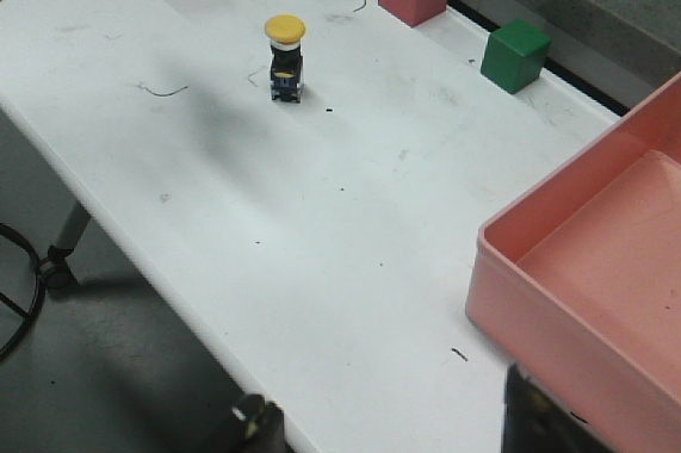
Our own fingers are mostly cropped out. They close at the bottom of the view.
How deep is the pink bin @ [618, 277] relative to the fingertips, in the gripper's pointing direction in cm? Roughly 37.7 cm.
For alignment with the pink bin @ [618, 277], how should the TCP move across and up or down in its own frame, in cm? Right by 20.0 cm, then down by 11.1 cm.
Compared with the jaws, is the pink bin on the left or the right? Right.
